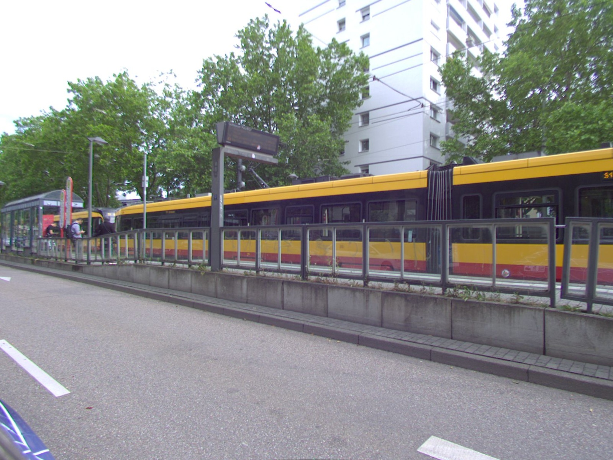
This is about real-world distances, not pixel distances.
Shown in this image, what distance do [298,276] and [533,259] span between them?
246 inches

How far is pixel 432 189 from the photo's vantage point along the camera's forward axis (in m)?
11.1

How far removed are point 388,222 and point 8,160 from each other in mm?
67870

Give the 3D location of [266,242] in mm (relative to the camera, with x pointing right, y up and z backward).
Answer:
(-1639, -481, -15738)

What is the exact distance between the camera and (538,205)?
9016mm

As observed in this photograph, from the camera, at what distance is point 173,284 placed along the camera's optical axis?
30.1 feet

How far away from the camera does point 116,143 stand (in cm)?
3708

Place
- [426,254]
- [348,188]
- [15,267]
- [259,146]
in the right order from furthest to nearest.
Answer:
[15,267] → [348,188] → [426,254] → [259,146]

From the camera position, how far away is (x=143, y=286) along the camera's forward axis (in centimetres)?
980

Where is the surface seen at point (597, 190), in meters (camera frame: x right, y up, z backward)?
(7.01, 0.92, -9.08)

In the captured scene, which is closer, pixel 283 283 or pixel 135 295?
pixel 283 283

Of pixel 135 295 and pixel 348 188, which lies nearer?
pixel 135 295

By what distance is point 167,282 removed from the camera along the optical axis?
9.38 metres

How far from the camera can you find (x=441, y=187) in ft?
35.7

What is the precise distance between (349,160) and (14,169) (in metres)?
47.2

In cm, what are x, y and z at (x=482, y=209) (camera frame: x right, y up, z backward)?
(563, 64, -1212)

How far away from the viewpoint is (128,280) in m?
10.9

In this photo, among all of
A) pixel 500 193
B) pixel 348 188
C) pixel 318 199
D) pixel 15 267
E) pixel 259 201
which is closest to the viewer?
pixel 500 193

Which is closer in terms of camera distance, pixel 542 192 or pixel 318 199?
pixel 542 192

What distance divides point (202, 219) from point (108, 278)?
7.65m

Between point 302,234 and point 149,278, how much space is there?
545cm

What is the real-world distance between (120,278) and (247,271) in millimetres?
5097

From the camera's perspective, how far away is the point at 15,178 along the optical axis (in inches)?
2105
